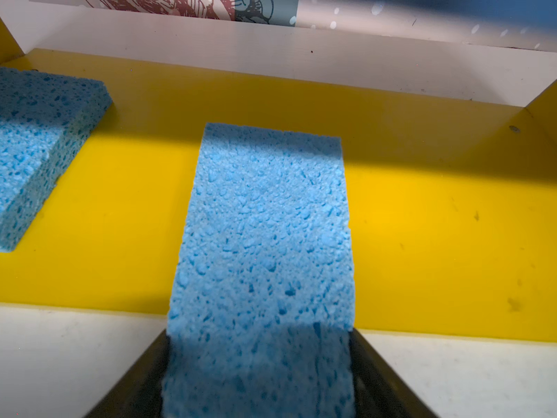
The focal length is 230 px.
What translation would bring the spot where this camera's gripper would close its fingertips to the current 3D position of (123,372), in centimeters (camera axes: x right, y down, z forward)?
(-6.4, 2.2, 0.8)

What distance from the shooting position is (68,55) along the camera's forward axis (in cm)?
19.2

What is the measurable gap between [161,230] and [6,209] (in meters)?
0.072

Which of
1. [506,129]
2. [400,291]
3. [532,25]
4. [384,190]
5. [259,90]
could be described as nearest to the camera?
[400,291]

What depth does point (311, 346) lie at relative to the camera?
0.088 meters

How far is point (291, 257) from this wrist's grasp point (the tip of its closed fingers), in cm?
3.3

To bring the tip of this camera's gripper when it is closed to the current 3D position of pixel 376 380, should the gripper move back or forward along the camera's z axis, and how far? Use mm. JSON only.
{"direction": "back", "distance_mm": 22}

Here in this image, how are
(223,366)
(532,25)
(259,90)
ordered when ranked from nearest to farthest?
(223,366) → (259,90) → (532,25)

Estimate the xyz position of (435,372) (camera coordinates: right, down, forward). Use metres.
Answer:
(0.080, 0.079, 0.130)

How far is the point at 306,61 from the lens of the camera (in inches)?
10.49

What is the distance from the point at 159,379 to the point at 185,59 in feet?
0.856

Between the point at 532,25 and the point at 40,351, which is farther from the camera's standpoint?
the point at 532,25

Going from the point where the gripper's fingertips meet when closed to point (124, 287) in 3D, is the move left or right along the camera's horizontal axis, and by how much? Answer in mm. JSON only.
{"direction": "left", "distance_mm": 68}

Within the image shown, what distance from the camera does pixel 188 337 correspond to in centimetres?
8.4

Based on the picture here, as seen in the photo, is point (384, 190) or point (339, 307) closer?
point (339, 307)

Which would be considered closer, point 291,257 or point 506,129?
point 291,257

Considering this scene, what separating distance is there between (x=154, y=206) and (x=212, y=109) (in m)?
0.090

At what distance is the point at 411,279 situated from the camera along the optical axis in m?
0.140

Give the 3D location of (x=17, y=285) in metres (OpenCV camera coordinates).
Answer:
(-0.126, 0.034, 0.102)

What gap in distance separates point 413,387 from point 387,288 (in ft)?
0.145

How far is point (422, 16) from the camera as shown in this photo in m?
0.357

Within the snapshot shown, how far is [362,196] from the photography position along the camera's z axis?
0.164m

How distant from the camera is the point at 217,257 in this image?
96 mm

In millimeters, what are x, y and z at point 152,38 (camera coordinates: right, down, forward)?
(-141, -178, 246)

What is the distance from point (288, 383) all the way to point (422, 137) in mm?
203

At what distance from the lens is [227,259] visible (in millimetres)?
96

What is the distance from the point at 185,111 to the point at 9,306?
0.151 m
